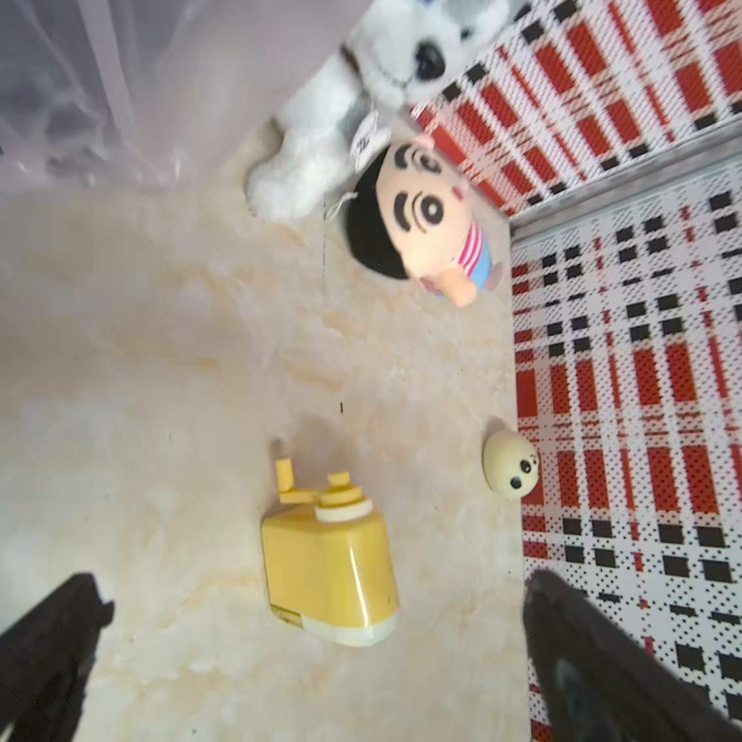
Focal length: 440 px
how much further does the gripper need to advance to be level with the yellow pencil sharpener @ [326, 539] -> 0.117 metres.
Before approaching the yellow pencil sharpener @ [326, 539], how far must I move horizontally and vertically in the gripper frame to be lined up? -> Right by 0.010 metres, down by 0.119 metres.
